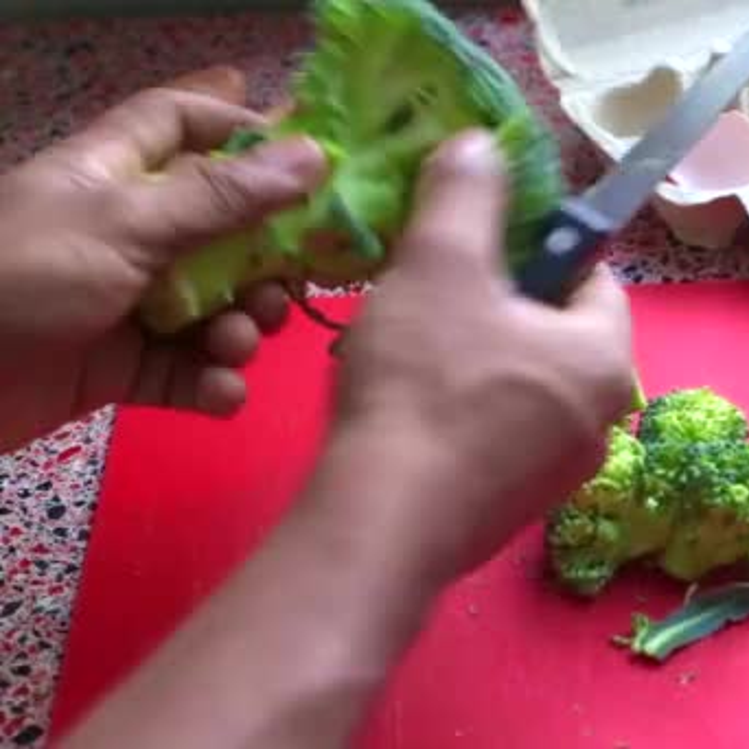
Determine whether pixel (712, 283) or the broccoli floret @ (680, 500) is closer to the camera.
the broccoli floret @ (680, 500)
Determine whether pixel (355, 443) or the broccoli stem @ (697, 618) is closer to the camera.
pixel (355, 443)
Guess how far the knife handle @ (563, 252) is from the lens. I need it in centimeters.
72.0 cm
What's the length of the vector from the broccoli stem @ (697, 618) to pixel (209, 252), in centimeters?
21.5 cm
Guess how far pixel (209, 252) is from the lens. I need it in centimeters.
75.3 cm
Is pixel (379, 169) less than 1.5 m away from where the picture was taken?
yes
